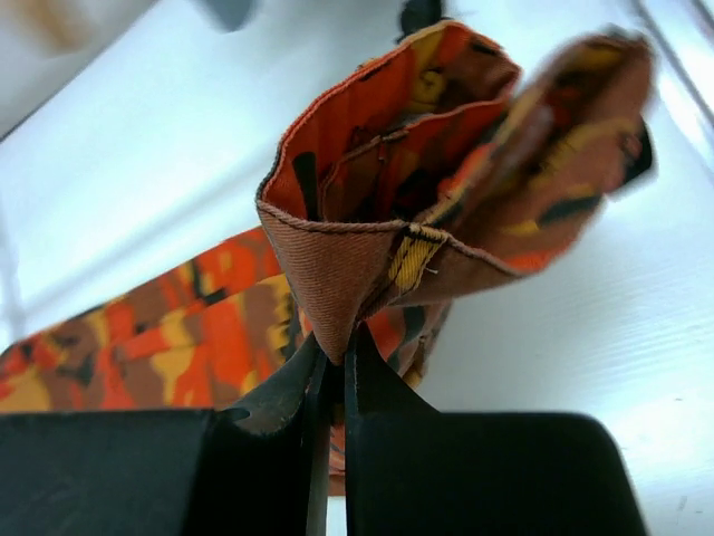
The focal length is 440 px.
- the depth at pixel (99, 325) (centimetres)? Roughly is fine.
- About 51 centimetres from the camera.
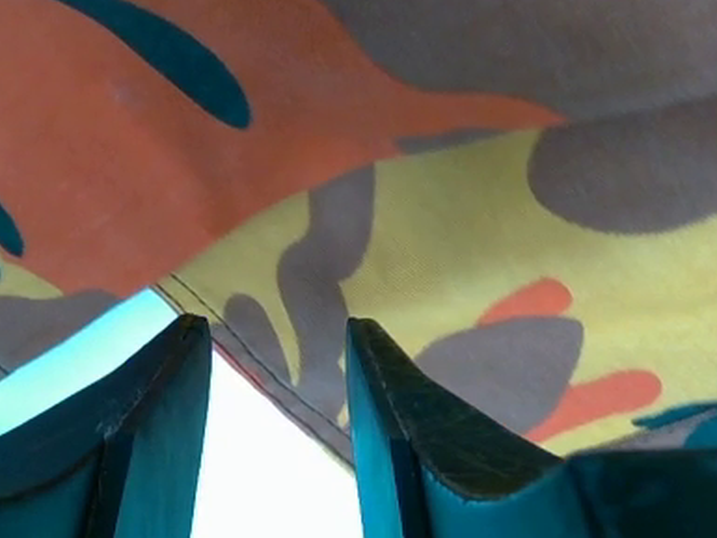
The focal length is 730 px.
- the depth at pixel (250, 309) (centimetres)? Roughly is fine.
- About 18 centimetres from the camera.
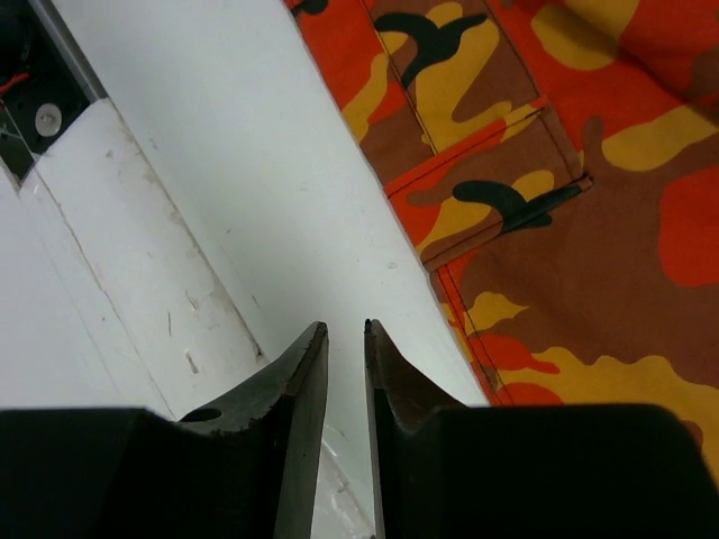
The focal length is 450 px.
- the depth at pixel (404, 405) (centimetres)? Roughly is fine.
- About 8 centimetres from the camera.
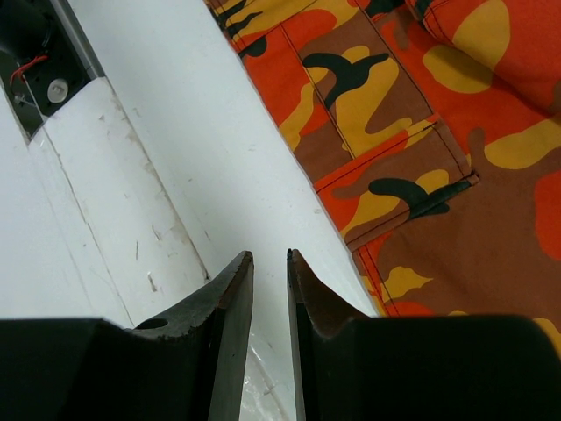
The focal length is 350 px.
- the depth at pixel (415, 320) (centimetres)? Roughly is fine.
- About 3 centimetres from the camera.
